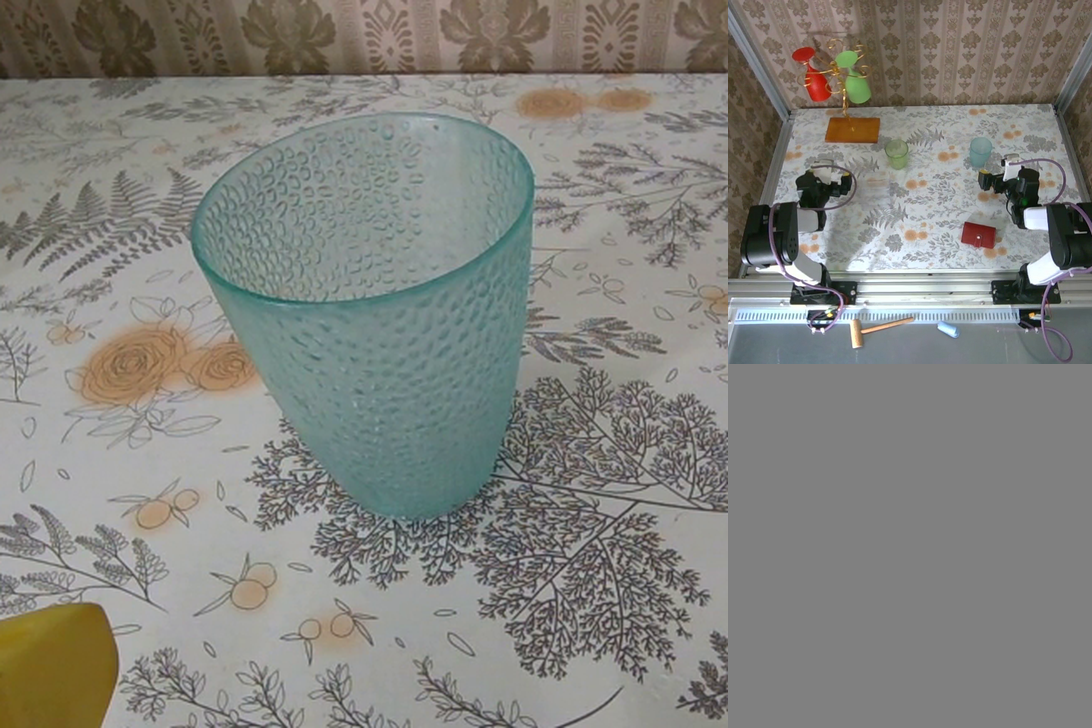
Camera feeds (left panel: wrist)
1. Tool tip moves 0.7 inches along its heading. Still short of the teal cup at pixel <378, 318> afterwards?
yes
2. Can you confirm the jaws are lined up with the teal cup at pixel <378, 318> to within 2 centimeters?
no
